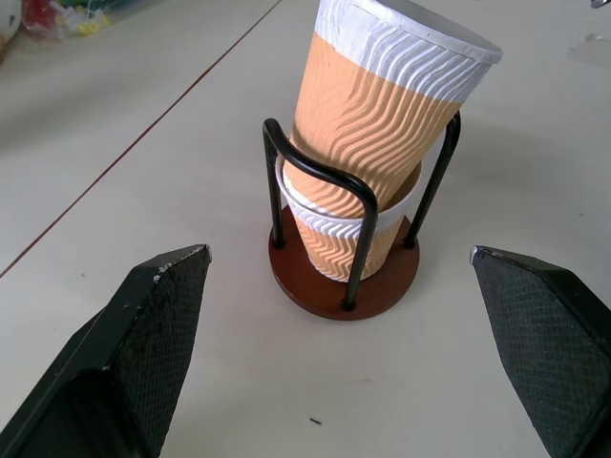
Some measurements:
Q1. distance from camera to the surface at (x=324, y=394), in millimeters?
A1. The depth is 207 millimeters.

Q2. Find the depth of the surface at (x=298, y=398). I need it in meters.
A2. 0.205 meters from the camera.

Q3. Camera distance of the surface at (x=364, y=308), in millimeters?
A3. Around 227 millimeters.

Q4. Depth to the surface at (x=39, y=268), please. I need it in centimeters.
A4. Its depth is about 24.7 centimeters.

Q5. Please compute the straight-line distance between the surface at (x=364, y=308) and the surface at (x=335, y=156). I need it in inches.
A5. Straight line: 4.4 inches.

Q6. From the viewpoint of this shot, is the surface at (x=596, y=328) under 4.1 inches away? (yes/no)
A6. Yes

